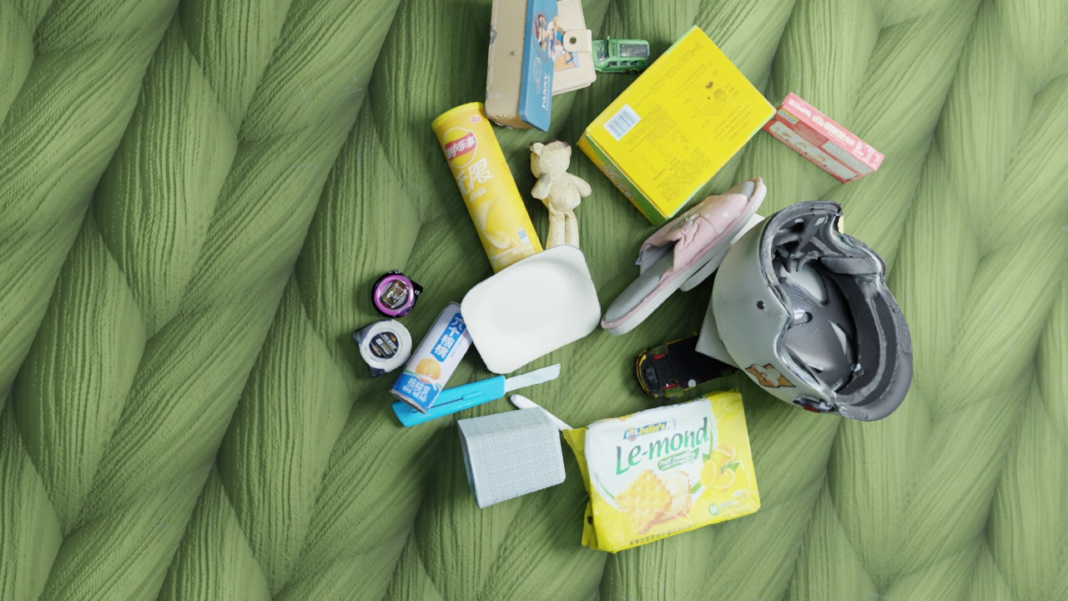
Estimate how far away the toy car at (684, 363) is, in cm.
99.5
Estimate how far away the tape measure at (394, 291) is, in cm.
95.0
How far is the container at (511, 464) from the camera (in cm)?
93.1
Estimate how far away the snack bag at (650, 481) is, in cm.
95.8
